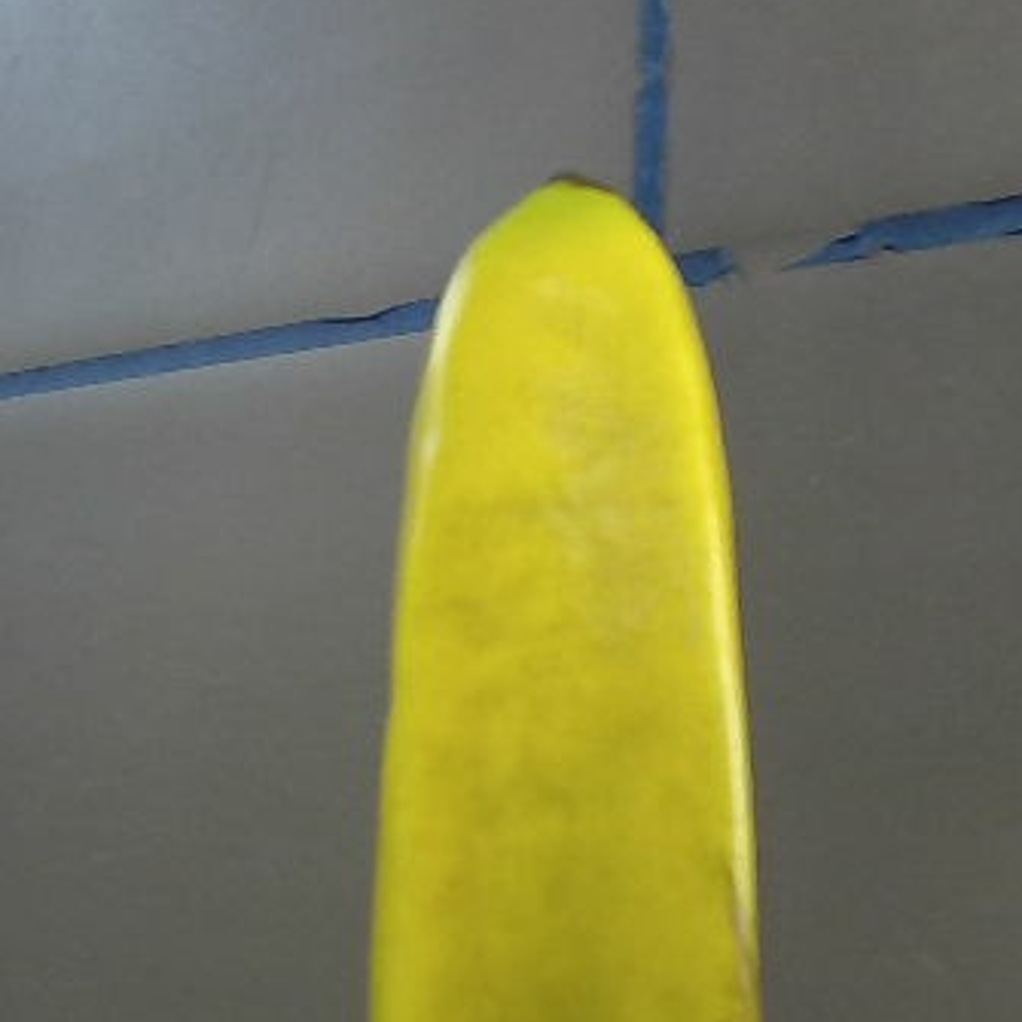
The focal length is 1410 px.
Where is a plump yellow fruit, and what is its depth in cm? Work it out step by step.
Location: (565, 941)
Opposite edges: (390, 745), (747, 738)
Size in pixels = sqrt((747 - 390)**2 + (745 - 738)**2) = 357 px
Real size ~ 3.3 cm
Depth = focal length * real size / size in pixels = 1410 * 3.3 / 357 = 13.0 cm
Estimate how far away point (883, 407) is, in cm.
34.2
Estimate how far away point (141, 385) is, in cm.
49.0
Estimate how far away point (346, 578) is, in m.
0.423
